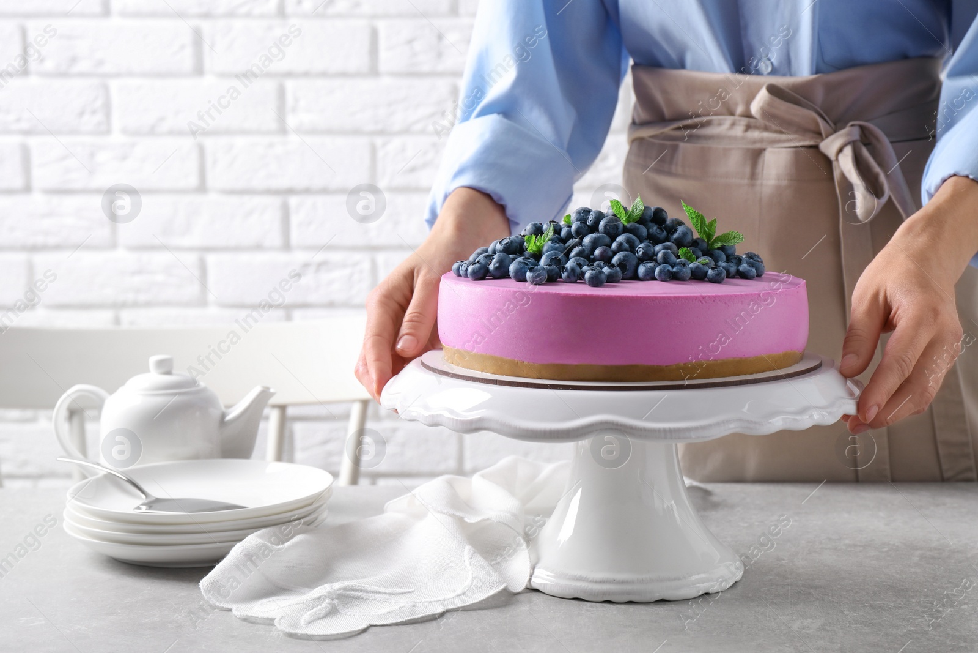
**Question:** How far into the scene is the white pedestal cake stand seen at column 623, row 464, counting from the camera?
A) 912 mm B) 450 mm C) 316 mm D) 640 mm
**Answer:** A

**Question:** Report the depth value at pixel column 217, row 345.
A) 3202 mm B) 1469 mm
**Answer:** B

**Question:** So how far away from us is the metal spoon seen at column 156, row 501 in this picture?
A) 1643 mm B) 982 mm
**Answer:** B

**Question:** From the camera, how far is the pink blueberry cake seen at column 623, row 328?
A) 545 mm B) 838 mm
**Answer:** B

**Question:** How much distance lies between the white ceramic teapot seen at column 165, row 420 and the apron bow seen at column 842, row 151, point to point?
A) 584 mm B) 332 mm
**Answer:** A

